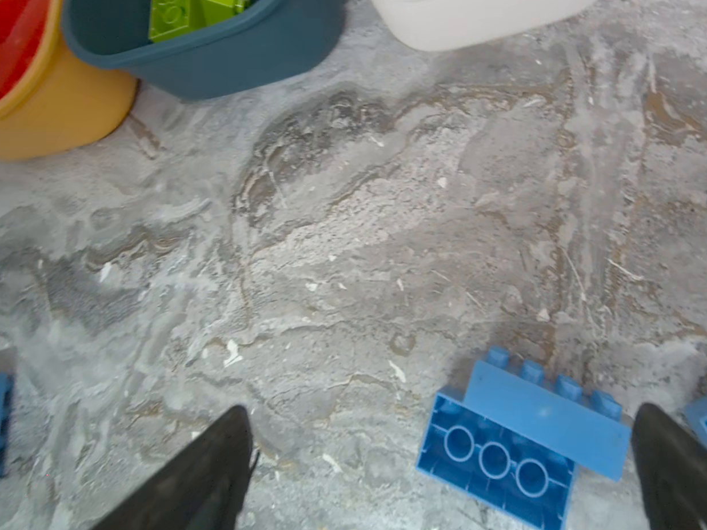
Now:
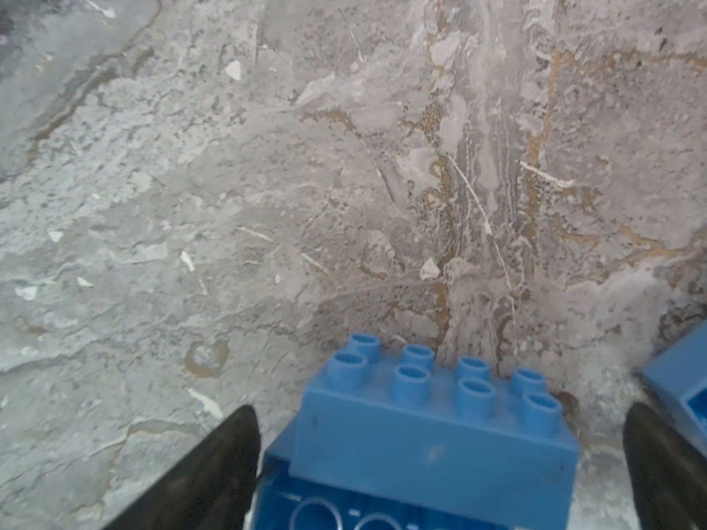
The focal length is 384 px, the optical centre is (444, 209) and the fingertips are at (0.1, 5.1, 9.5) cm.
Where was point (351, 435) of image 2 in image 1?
[499, 391]
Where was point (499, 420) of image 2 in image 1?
[584, 403]
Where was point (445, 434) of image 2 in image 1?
[553, 402]
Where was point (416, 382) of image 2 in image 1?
[536, 371]
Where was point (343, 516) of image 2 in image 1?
[475, 440]
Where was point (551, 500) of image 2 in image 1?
[612, 455]
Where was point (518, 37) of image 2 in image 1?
[613, 185]
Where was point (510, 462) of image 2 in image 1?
[589, 427]
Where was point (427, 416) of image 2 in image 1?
[543, 389]
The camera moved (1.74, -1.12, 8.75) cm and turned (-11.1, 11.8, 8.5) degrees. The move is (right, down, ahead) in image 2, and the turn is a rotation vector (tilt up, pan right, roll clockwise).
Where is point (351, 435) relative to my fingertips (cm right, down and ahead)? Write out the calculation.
Match in image 1: (499, 391)
Lens distortion: small
Corrected for the turn = (499, 391) rotated by (11.1, -11.8, -8.5) degrees = (438, 301)
Shift in y = 301 - 435 = -134 px
Pixels from centre = 301 - 209 = 92 px
Depth = (focal length × move down - pixels from centre × move ahead) / shift = (384 × (-1.12) - 92 × 8.75) / (-134) = (-430.08 - 805) / (-134) = -1235.08 / (-134) = 9.2 cm
Right of the camera ≈ -2.3 cm
Down from the camera ≈ 5.1 cm
From the fingertips = (right, down, depth) - fingertips = (-2.3, 5.1, 9.2) - (0.1, 5.1, 9.5) = (-2.4, 0.0, -0.3) cm
Between the fingers? maybe
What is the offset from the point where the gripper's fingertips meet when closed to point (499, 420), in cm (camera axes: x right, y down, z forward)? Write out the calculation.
Match in image 1: (584, 403)
Lens distortion: small
Corrected for the turn = (584, 403) rotated by (11.1, -11.8, -8.5) degrees = (512, 295)
Shift in y = 295 - 420 = -125 px
Pixels from centre = 295 - 209 = 86 px
Depth = (focal length × move down - pixels from centre × move ahead) / shift = (384 × (-1.12) - 86 × 8.75) / (-125) = (-430.08 - 752.5) / (-125) = -1182.58 / (-125) = 9.5 cm
Right of the camera ≈ 1.3 cm
Down from the camera ≈ 4.8 cm
From the fingertips = (right, down, depth) - fingertips = (1.3, 4.8, 9.5) - (0.1, 5.1, 9.5) = (1.2, -0.3, 0.0) cm
Between the fingers? yes
